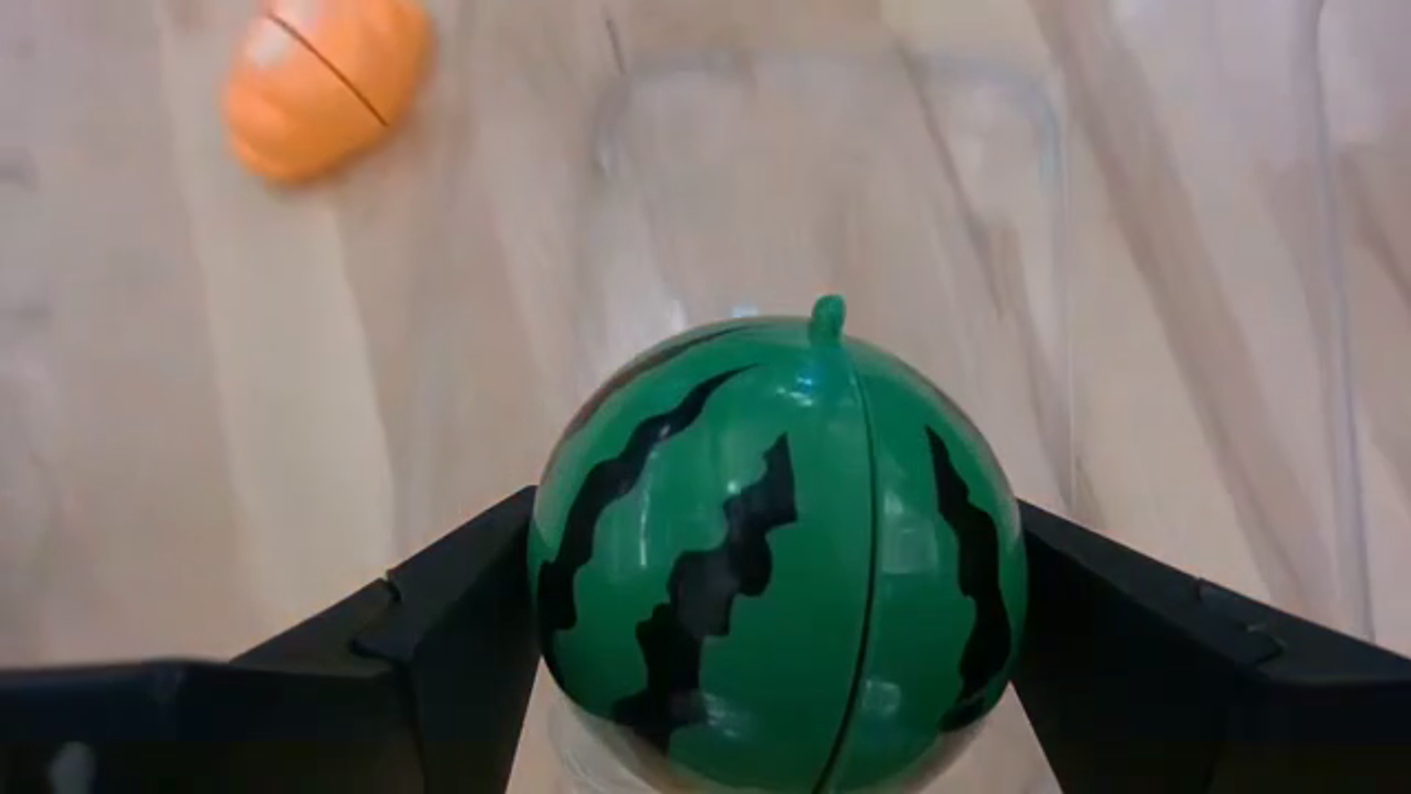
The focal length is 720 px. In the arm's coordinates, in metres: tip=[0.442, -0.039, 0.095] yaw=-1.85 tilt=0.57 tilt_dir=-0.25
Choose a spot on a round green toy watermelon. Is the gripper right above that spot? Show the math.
Round green toy watermelon: at (777, 550)
Where the gripper would land: (777, 528)
Error right in the picture ≈ -0.002 m
Error up in the picture ≈ -0.004 m
Picture right, in the arm's axes = (cos(yaw), sin(yaw)) = (cos(-1.85), sin(-1.85)) = (-0.276, -0.961)
Picture up, in the arm's axes = (-sin(yaw), cos(yaw)) = (0.961, -0.276)
Move = error right × picture right + error up × picture up = -0.002 × (-0.276, -0.961) + (-0.004) × (0.961, -0.276) = (-0.003, 0.003) m
Target = tip + move = (0.442, -0.039) + (-0.003, 0.003) = (0.439, -0.036) m
Distance to move = √((-0.003)² + 0.003²) = 0.004 m
Lined up (within 0.02 m)? 0.004 < 0.02, so yes
